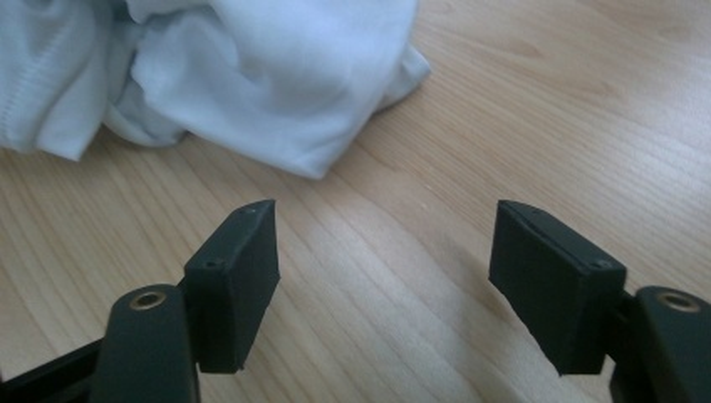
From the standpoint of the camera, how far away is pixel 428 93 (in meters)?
0.15

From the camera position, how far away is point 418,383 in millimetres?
98

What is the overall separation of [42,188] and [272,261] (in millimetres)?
108

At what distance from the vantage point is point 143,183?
134 millimetres

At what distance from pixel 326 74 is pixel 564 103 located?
0.344 ft

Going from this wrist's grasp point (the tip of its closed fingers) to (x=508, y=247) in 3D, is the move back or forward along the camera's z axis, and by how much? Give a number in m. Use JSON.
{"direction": "back", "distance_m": 0.026}

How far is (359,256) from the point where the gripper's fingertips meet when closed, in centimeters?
1.4

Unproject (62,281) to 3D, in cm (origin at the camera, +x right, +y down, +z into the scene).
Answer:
(-9.3, 2.6, 11.6)

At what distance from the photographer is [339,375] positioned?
3.94 inches

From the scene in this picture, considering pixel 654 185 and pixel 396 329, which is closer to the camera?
pixel 396 329

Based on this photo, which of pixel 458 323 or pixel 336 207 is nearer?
pixel 458 323

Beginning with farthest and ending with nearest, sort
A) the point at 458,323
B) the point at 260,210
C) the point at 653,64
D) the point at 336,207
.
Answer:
the point at 653,64 > the point at 336,207 > the point at 458,323 > the point at 260,210

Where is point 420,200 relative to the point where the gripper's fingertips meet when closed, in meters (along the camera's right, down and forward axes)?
(0.014, -0.007, 0.015)

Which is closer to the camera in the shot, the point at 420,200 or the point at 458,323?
the point at 458,323

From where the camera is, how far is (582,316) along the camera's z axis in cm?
6.6

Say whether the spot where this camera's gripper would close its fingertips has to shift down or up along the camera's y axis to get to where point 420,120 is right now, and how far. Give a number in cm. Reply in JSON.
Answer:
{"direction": "up", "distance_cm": 3.9}

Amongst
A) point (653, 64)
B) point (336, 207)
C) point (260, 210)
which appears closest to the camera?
point (260, 210)

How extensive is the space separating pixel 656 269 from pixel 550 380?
5.2cm

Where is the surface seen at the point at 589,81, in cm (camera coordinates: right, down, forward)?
(10.2, -5.2, 15.7)

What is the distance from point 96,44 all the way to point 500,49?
162 millimetres

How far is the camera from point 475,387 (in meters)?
0.10

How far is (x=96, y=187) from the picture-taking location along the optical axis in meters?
0.13

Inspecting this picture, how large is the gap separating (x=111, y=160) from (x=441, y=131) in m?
0.13

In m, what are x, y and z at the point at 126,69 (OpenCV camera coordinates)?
(-0.083, -0.048, 0.131)

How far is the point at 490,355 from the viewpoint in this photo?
10.2 centimetres

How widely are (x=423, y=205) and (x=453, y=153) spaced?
1.04 inches

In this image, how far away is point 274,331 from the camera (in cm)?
10.6
